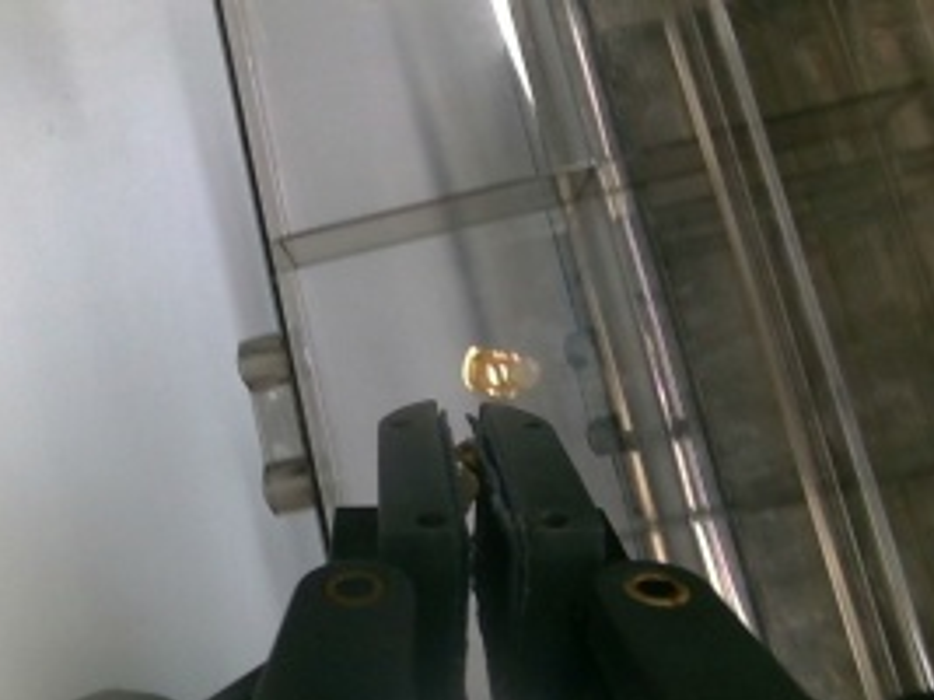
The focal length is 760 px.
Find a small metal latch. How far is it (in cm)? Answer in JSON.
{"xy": [264, 369], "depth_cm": 15.0}
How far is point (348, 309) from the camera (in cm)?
23.6
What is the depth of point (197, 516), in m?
0.230
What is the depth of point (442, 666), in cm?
7.9
